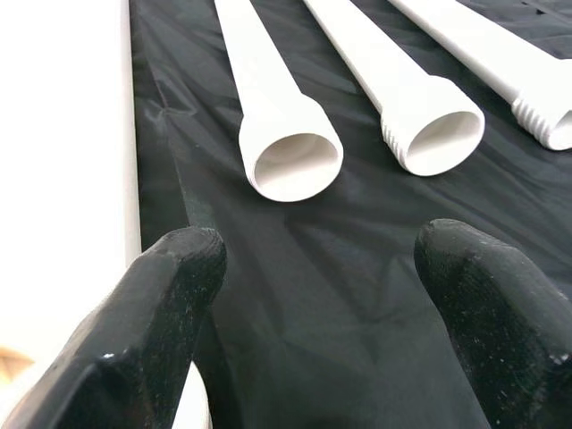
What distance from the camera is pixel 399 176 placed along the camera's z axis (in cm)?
20.2

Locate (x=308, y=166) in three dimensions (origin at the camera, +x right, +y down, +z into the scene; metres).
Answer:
(0.009, -0.024, 0.190)

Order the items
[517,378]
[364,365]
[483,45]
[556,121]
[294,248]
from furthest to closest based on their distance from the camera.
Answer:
1. [483,45]
2. [556,121]
3. [294,248]
4. [364,365]
5. [517,378]

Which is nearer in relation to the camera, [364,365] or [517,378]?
[517,378]

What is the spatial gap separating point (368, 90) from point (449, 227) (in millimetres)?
162

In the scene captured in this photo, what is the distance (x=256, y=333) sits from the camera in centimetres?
14.2

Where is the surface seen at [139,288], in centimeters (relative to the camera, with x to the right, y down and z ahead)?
(-2.7, 1.3, 6.3)

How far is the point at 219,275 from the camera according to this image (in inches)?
3.82

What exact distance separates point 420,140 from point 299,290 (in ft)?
0.361

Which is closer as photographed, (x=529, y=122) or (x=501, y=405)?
(x=501, y=405)

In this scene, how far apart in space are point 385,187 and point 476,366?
0.133m

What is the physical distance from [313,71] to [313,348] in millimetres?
211

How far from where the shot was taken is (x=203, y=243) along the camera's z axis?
3.41 inches

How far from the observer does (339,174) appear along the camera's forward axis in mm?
202

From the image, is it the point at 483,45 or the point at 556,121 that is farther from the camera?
the point at 483,45

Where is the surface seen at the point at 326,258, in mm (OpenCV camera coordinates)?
(16, 21, 169)

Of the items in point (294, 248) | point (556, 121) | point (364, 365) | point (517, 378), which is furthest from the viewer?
point (556, 121)

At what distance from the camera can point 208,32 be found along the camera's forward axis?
1.008 ft

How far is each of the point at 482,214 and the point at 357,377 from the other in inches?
4.33

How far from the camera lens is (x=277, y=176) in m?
0.188

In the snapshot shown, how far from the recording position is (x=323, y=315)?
0.488 ft

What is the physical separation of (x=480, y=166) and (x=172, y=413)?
0.207 metres

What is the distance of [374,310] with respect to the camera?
0.150m
